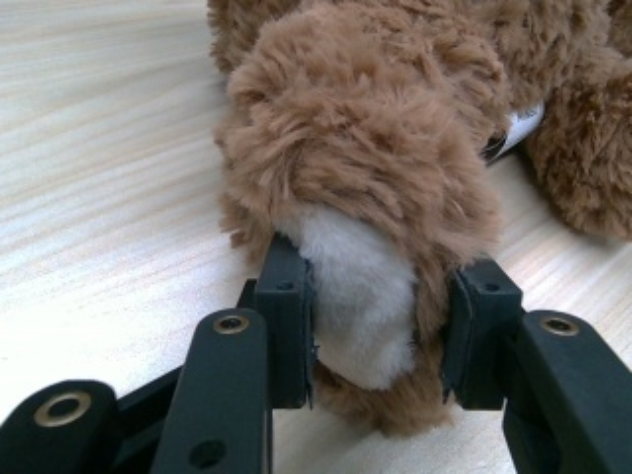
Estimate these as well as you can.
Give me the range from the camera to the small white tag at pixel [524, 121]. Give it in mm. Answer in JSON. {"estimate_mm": 164}
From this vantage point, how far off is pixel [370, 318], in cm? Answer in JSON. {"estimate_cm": 8.2}
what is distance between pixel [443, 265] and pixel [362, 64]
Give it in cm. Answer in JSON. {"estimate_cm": 4.6}
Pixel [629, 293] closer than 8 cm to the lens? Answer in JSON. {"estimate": false}
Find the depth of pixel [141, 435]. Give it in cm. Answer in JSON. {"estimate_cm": 6.3}
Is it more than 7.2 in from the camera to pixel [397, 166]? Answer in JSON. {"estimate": false}
